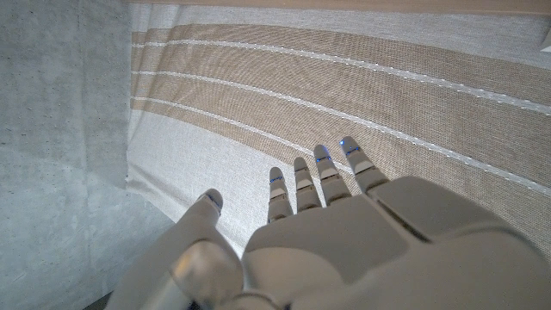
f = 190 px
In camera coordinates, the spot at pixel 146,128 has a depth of 36 inches.
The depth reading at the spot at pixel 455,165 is 15 inches.
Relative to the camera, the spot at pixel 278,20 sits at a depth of 20 inches.
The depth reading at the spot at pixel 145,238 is 53 inches.
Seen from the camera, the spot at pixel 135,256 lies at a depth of 53 inches.
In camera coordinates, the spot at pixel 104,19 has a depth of 32 inches.
